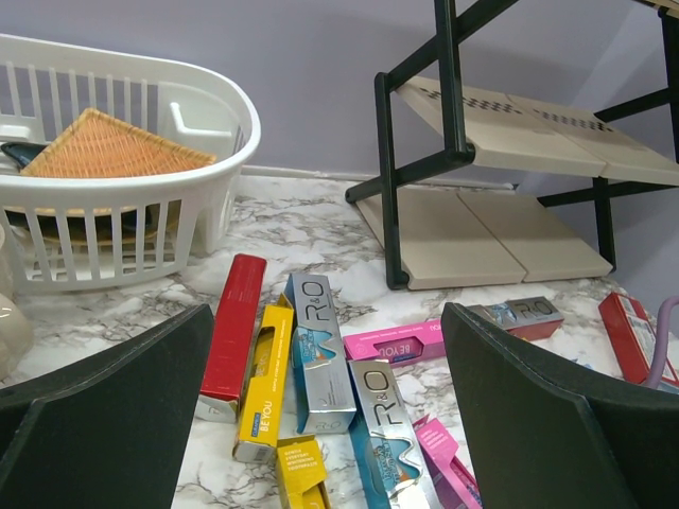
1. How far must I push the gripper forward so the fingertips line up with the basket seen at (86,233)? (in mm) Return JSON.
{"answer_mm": 206}
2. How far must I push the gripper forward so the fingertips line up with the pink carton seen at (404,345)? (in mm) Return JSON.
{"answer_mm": 156}
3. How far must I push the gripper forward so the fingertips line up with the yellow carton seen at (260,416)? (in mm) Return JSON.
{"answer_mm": 48}
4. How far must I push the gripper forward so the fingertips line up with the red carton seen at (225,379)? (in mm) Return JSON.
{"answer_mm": 76}
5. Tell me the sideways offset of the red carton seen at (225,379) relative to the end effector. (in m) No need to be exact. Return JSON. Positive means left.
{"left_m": 0.10}
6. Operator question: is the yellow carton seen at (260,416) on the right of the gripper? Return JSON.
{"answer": false}
